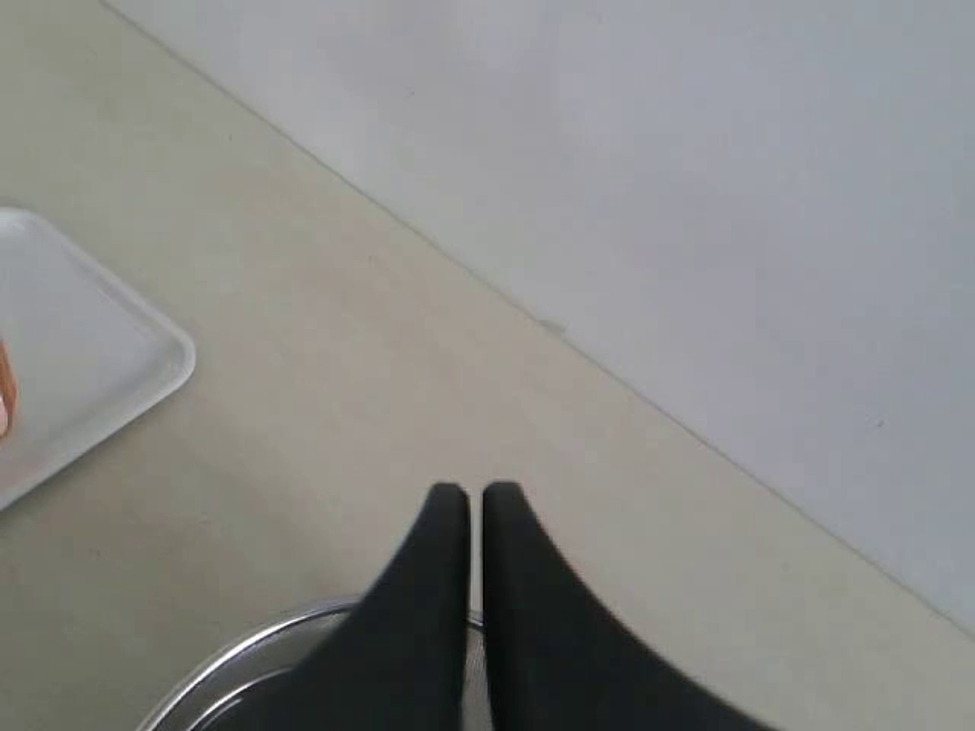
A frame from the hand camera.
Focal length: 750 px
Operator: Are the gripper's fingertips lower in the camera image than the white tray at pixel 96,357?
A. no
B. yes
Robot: B
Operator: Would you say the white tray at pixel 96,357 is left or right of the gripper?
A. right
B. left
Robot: B
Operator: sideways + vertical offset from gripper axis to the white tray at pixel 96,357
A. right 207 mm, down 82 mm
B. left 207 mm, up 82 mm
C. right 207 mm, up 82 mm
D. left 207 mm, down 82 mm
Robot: D
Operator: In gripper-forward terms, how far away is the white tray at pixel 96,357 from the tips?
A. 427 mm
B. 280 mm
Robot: B
